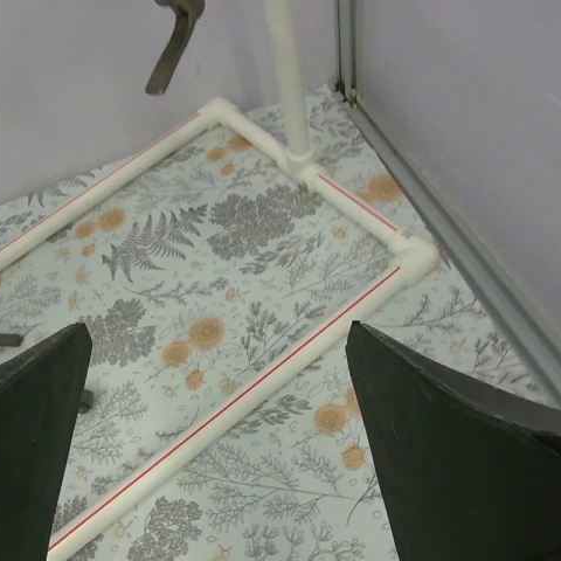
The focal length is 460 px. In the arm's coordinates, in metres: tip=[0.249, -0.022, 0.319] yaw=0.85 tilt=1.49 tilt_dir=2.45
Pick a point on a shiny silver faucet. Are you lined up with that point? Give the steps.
Shiny silver faucet: pixel (182, 23)
Spot straight below the gripper: (307, 496)
Offset right in the image ≈ -0.018 m
Offset up in the image ≈ 0.197 m
Image right, in the arm's axes = (cos(yaw), sin(yaw)) = (cos(0.85), sin(0.85)) = (0.660, 0.751)
Image up, in the arm's axes = (-sin(yaw), cos(yaw)) = (-0.751, 0.660)
Move = offset right × image right + offset up × image up = -0.018 × (0.660, 0.751) + 0.197 × (-0.751, 0.660) = (-0.160, 0.117) m
Goal = tip + move = (0.249, -0.022) + (-0.160, 0.117) = (0.089, 0.095) m
Distance to move = √((-0.160)² + 0.117²) = 0.198 m
Lined up (within 0.02 m)? 0.198 ≥ 0.02, so no
